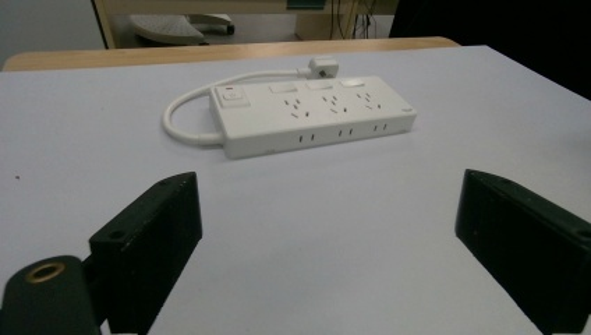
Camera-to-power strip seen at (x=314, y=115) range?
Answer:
~30.3 centimetres
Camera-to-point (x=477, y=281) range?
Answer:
~22.3 centimetres
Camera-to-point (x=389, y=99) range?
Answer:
~34.9 centimetres
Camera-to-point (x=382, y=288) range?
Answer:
~20.9 centimetres
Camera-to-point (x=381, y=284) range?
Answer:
~21.1 centimetres
